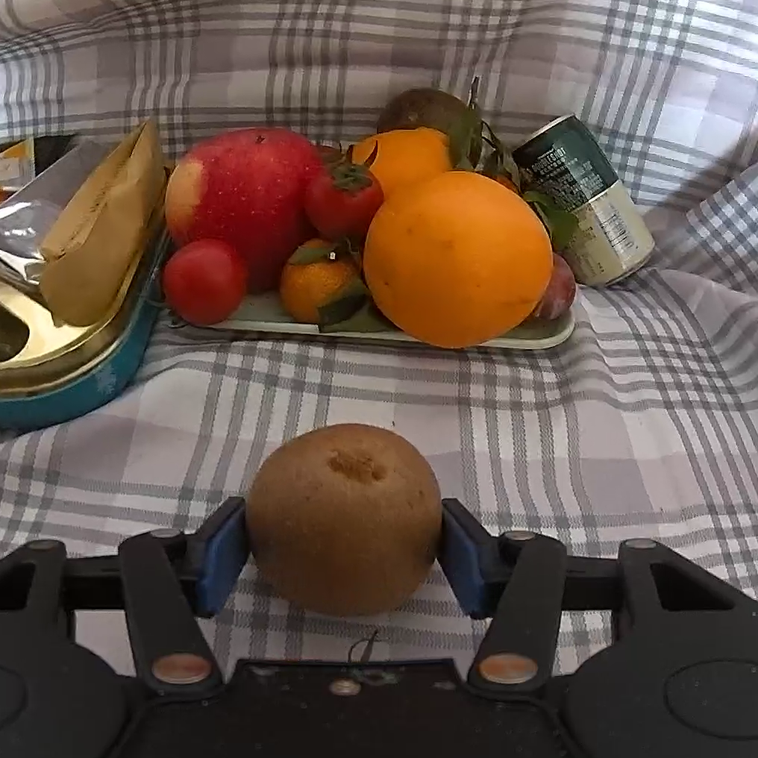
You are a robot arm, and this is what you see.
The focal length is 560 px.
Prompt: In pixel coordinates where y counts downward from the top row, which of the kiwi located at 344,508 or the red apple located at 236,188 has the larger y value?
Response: The kiwi.

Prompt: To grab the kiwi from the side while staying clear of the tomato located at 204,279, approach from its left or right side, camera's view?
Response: Right.

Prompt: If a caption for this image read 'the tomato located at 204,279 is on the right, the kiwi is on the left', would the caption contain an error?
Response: Yes.

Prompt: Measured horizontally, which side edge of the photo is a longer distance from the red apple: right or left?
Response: Right.

